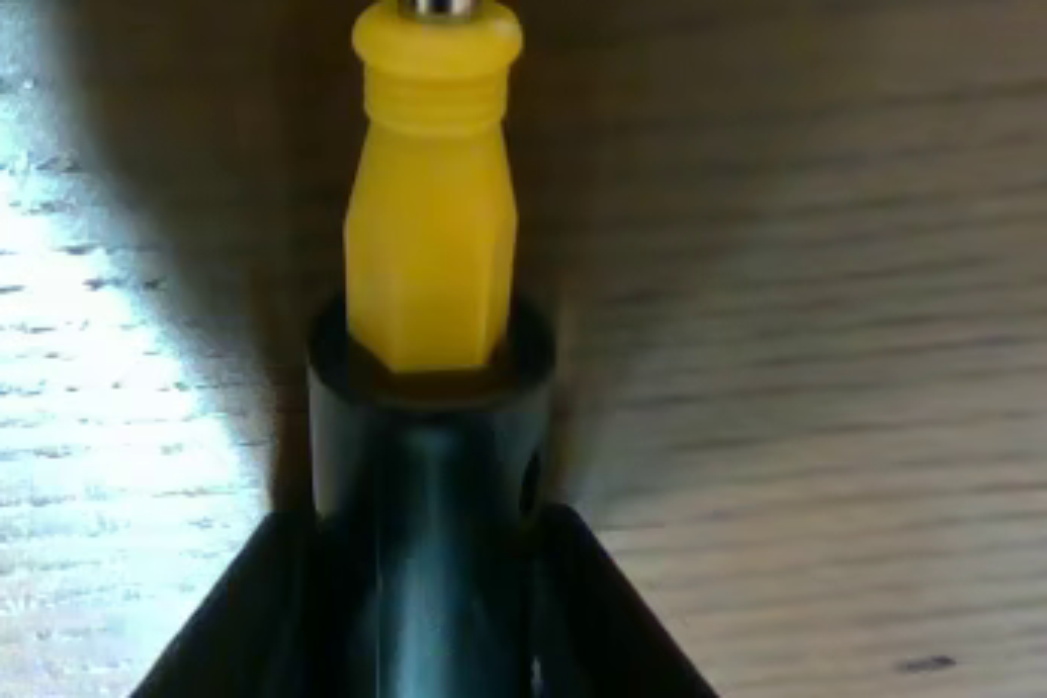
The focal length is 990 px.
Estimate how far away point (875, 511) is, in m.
0.101
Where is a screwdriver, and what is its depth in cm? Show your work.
Pixel: (438, 37)
Edge pixels: (356, 27), (520, 32)
Apparent size = √((520 - 356)² + (32 - 27)²) = 164 px
True size ≈ 1.1 cm
Distance from the camera = focal length · true size / apparent size = 990 · 1.1 / 164 = 6.6 cm
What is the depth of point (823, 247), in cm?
8.1
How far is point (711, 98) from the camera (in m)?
0.073
